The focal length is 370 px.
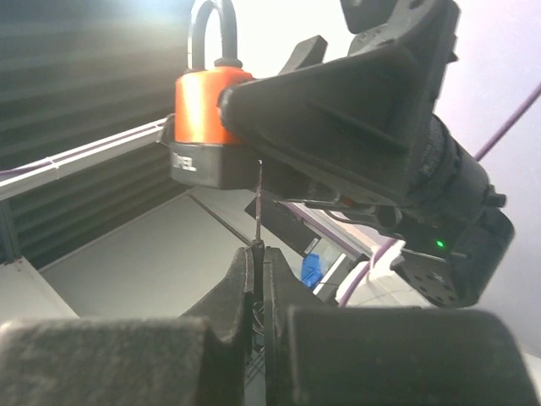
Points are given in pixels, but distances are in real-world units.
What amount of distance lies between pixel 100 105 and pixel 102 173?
0.527 meters

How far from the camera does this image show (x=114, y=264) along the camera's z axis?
2659 mm

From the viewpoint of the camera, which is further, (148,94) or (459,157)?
(148,94)

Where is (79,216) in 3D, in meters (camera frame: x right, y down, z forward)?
(-1.341, 0.098, 2.540)

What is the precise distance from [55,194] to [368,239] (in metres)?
2.198

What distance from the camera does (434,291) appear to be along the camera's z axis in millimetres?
286

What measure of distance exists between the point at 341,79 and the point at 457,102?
509mm

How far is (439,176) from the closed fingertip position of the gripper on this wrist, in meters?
0.128

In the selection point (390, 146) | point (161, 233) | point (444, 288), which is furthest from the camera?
point (161, 233)

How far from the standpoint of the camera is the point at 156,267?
9.000ft

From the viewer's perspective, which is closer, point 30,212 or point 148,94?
point 30,212

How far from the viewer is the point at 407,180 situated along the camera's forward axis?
153 mm

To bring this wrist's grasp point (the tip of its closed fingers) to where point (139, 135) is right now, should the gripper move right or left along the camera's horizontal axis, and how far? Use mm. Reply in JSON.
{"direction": "left", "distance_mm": 272}

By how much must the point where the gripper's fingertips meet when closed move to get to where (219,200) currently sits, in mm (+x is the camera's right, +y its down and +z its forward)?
(-481, -47, 3366)

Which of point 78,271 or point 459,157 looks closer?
point 459,157

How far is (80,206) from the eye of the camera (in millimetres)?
2512

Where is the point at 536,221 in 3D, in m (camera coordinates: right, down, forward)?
(0.415, 0.028, 0.570)

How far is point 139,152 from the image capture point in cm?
274.5

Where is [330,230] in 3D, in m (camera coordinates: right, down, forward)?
(0.122, 0.056, 0.753)

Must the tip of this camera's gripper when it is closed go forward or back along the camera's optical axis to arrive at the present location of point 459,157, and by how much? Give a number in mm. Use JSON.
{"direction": "forward", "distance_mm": 75}

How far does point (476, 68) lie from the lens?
533 millimetres

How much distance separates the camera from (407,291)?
1.156 ft

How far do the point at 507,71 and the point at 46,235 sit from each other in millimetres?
2628

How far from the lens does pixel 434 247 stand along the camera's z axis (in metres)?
0.263

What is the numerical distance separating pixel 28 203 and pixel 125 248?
79.0cm

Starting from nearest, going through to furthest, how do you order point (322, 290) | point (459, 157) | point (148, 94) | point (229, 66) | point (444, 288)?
point (229, 66), point (459, 157), point (444, 288), point (322, 290), point (148, 94)

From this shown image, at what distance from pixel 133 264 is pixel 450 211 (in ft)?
9.042
